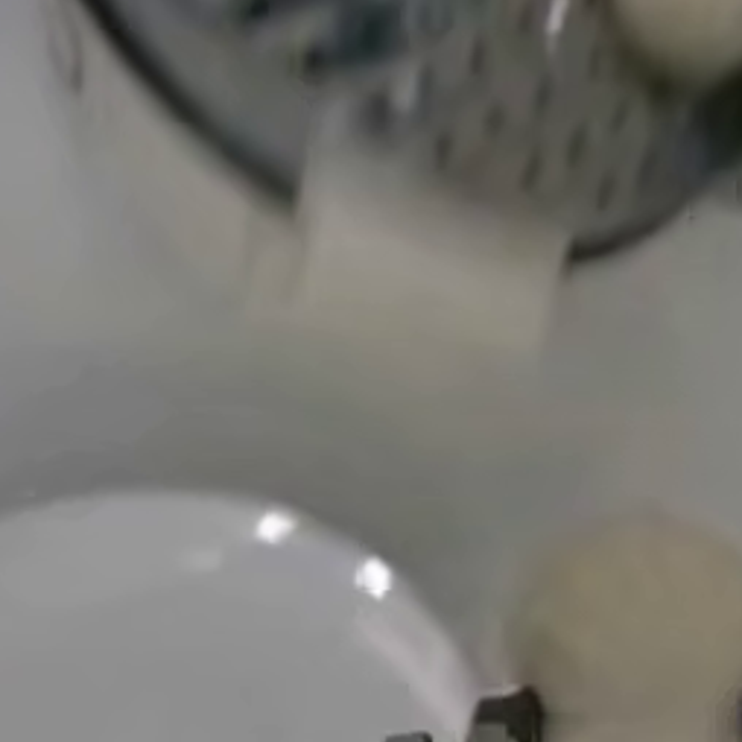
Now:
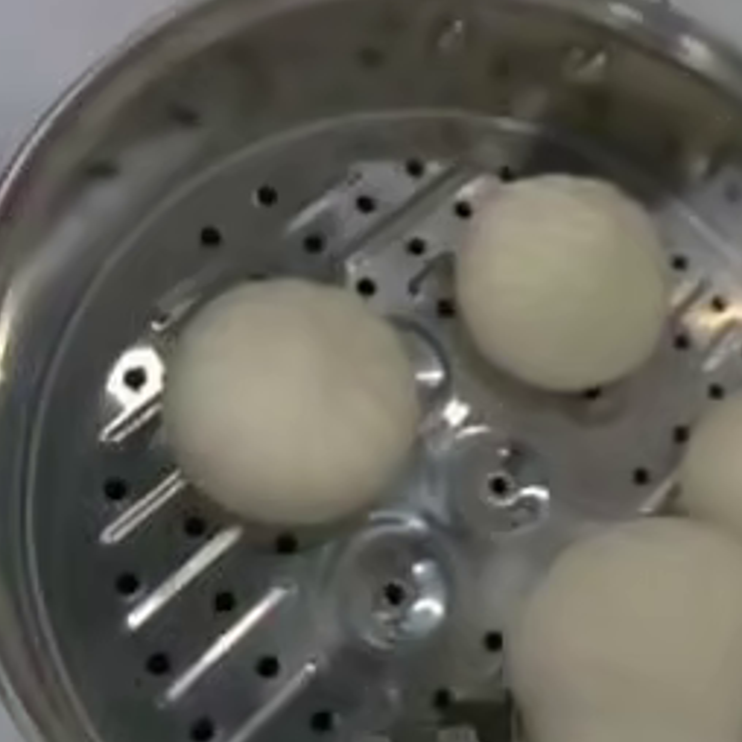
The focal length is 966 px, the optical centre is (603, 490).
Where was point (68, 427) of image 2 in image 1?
out of view
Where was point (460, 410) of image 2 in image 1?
out of view
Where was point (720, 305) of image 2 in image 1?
out of view
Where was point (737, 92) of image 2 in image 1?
out of view
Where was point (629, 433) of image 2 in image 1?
out of view
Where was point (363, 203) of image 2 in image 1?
out of view
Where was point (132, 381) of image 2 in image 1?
out of view
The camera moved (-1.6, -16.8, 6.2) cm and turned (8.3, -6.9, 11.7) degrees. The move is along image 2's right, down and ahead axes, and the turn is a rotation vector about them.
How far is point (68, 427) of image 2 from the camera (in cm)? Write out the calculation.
In image 1: out of view, so can't triangulate
Estimated depth: about 27.6 cm
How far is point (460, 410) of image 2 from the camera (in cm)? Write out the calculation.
In image 1: out of view, so can't triangulate
Estimated depth: about 32.6 cm
